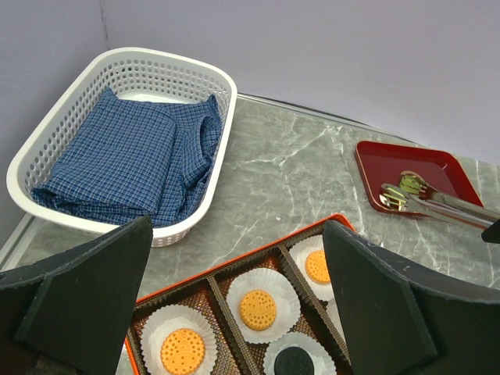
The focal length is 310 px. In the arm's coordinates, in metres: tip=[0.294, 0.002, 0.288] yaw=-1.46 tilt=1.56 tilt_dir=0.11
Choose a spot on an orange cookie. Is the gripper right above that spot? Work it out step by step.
Orange cookie: pixel (183, 349)
Where the gripper would land: (196, 342)
Gap right in the image ~ -0.014 m
Gap up in the image ~ -0.008 m
Image right, in the arm's axes = (cos(yaw), sin(yaw)) = (cos(-1.46), sin(-1.46)) = (0.111, -0.994)
Image up, in the arm's axes = (-sin(yaw), cos(yaw)) = (0.994, 0.111)
Move = gap right * image right + gap up * image up = -0.014 * (0.111, -0.994) + (-0.008) * (0.994, 0.111) = (-0.010, 0.013) m
Goal = tip + move = (0.294, 0.002) + (-0.010, 0.013) = (0.284, 0.015) m
Length of the move = sqrt((-0.010)**2 + 0.013**2) = 0.016 m
Lined up (within 0.02 m)? 0.016 < 0.02, so yes
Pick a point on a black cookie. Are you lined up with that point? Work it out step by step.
Black cookie: pixel (294, 361)
Where the gripper would land: (196, 342)
Gap right in the image ~ 0.116 m
Gap up in the image ~ -0.013 m
Image right, in the arm's axes = (cos(yaw), sin(yaw)) = (cos(-1.46), sin(-1.46)) = (0.111, -0.994)
Image up, in the arm's axes = (-sin(yaw), cos(yaw)) = (0.994, 0.111)
Move = gap right * image right + gap up * image up = 0.116 * (0.111, -0.994) + (-0.013) * (0.994, 0.111) = (0.000, -0.117) m
Goal = tip + move = (0.294, 0.002) + (0.000, -0.117) = (0.294, -0.115) m
Length of the move = sqrt(0.000**2 + (-0.117)**2) = 0.117 m
Lined up (within 0.02 m)? 0.117 >= 0.02, so no
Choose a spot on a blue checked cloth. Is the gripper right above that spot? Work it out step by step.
Blue checked cloth: pixel (137, 159)
Where the gripper would land: (196, 342)
Gap right in the image ~ -0.115 m
Gap up in the image ~ 0.228 m
Image right, in the arm's axes = (cos(yaw), sin(yaw)) = (cos(-1.46), sin(-1.46)) = (0.111, -0.994)
Image up, in the arm's axes = (-sin(yaw), cos(yaw)) = (0.994, 0.111)
Move = gap right * image right + gap up * image up = -0.115 * (0.111, -0.994) + 0.228 * (0.994, 0.111) = (0.214, 0.140) m
Goal = tip + move = (0.294, 0.002) + (0.214, 0.140) = (0.508, 0.142) m
Length of the move = sqrt(0.214**2 + 0.140**2) = 0.256 m
Lined up (within 0.02 m)? 0.256 >= 0.02, so no
